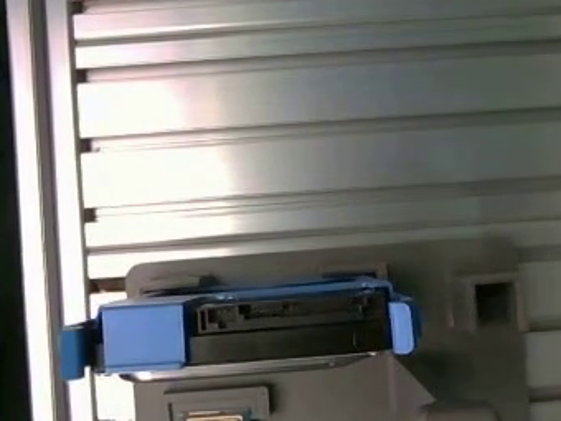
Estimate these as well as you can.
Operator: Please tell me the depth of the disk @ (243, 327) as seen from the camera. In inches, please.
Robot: 8 inches
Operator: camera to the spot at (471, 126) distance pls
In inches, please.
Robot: 15 inches
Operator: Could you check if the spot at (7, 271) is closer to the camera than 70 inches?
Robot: Yes
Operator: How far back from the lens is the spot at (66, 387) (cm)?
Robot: 38 centimeters
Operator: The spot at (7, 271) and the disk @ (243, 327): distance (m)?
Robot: 1.12 meters
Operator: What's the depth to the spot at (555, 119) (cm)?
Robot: 37 centimeters
